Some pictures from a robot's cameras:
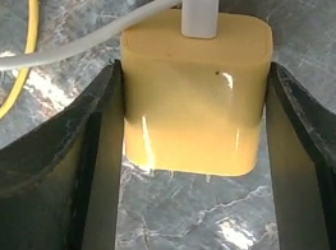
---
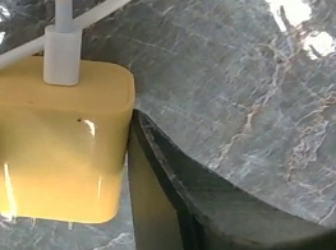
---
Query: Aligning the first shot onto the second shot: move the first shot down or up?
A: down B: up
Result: A
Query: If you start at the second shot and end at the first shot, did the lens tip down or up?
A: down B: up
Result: A
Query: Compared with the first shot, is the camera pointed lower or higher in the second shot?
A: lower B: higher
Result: B
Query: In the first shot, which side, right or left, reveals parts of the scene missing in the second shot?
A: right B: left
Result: B
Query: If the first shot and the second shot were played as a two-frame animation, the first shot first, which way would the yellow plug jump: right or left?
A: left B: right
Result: A
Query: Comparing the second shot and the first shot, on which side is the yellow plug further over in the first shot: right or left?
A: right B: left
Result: A
